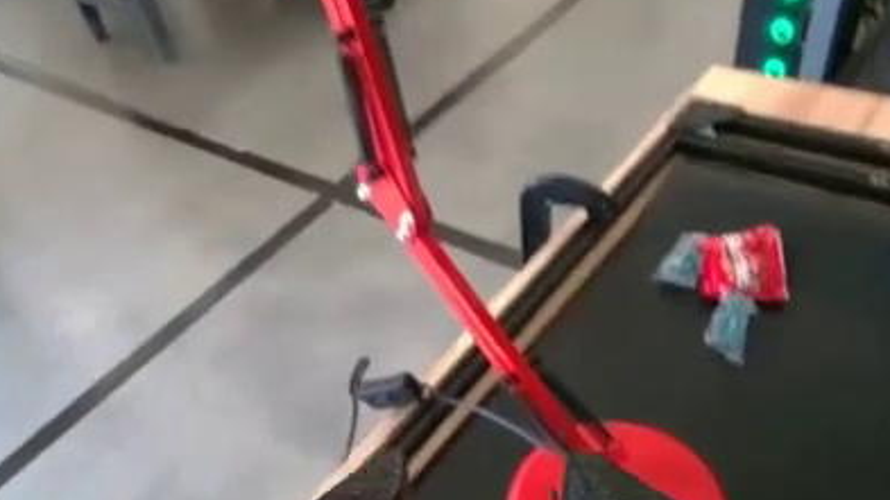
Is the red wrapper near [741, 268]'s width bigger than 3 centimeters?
yes
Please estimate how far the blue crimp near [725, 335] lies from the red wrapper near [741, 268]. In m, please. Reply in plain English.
From the blue crimp near [725, 335] to the red wrapper near [741, 268] it is 0.074 meters.
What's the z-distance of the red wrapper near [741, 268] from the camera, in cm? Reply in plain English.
The camera sees the red wrapper near [741, 268] at a depth of 63.3 centimeters.
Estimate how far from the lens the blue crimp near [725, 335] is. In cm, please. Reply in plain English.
The depth of the blue crimp near [725, 335] is 60.1 centimeters.
